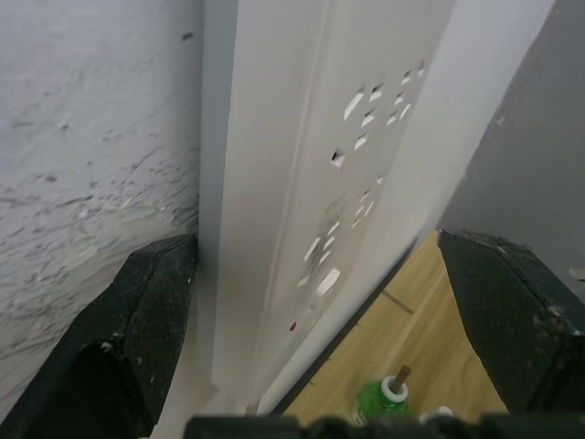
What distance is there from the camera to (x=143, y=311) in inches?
2.61

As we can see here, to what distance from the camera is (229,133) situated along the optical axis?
2.82 inches

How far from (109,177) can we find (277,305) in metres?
0.062

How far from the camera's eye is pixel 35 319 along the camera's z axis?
7.8cm

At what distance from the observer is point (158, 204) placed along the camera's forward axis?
91 mm

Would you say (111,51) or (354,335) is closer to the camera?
(111,51)

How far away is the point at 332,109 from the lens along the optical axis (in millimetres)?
85

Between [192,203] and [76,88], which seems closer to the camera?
[76,88]

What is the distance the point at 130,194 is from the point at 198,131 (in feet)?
0.072

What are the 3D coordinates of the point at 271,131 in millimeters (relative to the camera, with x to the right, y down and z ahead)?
(-4, -18, 76)

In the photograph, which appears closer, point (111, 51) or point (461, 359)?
point (111, 51)

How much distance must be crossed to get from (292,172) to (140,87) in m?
0.037

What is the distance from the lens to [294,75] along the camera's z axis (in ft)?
0.235

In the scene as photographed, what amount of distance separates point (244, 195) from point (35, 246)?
0.043 m

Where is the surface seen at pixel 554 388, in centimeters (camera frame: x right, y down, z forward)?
(4.5, 3.0, 6.1)

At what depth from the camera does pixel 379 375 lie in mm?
345

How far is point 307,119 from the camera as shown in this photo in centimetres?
7.9
